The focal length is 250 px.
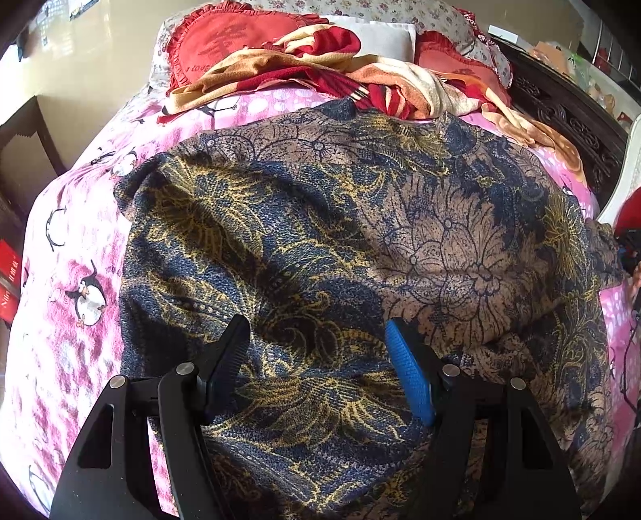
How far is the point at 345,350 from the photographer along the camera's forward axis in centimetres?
12.6

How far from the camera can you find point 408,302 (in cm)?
13.8

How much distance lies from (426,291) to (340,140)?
0.12m

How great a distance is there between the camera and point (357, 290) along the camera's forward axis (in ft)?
0.46

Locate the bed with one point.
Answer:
(70,247)

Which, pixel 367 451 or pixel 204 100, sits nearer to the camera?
pixel 367 451

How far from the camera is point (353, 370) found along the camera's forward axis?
4.83 inches

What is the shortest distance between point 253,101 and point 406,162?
0.521 ft

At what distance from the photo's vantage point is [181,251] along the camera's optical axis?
122mm

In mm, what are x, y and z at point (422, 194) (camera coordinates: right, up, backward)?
(70, 45, -157)

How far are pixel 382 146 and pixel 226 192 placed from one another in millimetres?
115

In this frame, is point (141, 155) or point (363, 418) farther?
point (141, 155)

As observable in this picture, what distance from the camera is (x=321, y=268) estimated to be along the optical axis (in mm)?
141

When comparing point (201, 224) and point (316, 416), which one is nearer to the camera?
point (316, 416)

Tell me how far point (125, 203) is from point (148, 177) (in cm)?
2.7

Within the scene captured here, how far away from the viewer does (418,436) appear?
97mm

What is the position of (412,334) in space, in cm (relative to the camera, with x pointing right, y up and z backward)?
(3.9, -3.1, -9.7)

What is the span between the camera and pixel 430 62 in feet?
1.74
